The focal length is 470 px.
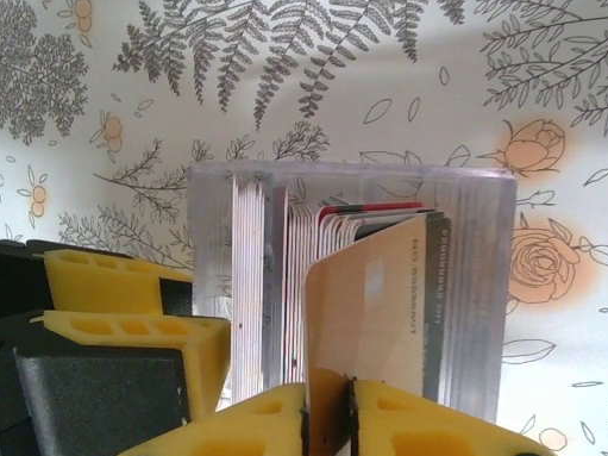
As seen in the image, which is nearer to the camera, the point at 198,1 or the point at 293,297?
the point at 293,297

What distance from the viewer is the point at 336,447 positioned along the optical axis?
94 millimetres

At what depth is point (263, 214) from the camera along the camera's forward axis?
0.135 metres

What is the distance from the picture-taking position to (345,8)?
17.4 cm

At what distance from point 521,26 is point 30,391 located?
17.6 centimetres

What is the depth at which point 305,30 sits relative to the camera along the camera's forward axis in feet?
0.594

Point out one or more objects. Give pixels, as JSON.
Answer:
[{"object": "tan card", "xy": [374, 310]}]

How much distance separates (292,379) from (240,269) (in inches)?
1.40

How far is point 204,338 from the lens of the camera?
138 millimetres

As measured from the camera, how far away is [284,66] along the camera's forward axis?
18.6cm

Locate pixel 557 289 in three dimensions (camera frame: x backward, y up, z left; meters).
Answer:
(-0.153, -0.021, -0.086)

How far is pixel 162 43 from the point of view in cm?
20.8

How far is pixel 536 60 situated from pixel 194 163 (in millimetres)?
140

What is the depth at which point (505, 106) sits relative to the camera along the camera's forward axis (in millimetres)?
154

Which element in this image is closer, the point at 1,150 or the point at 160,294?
the point at 160,294

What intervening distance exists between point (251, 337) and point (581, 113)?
126mm

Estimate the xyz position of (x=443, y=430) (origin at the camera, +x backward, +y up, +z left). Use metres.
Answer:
(-0.069, -0.030, -0.021)
